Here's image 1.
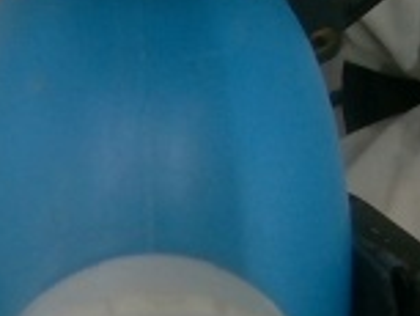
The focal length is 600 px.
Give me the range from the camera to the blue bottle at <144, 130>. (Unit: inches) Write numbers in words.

Three inches.

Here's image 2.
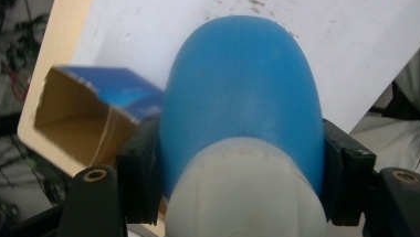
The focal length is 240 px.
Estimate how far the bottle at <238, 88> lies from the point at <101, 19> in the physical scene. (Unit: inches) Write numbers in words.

Eighteen inches.

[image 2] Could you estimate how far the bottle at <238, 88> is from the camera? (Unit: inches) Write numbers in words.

Three inches.

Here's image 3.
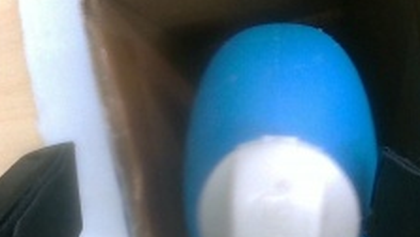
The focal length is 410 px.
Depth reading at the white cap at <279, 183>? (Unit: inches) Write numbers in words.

Three inches.

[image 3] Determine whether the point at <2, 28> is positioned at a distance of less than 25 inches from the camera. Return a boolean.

True

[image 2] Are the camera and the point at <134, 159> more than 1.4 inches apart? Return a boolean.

True

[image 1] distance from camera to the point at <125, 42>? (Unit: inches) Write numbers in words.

Three inches.

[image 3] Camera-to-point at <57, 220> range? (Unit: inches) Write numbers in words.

Three inches.

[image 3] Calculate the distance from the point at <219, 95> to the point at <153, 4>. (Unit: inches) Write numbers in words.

Two inches.

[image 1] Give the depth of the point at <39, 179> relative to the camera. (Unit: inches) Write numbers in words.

Three inches.

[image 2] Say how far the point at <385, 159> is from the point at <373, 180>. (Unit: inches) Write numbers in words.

Twenty inches.

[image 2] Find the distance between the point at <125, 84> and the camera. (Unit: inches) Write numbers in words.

Fourteen inches.

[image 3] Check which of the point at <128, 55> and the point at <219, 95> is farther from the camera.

The point at <128, 55>.

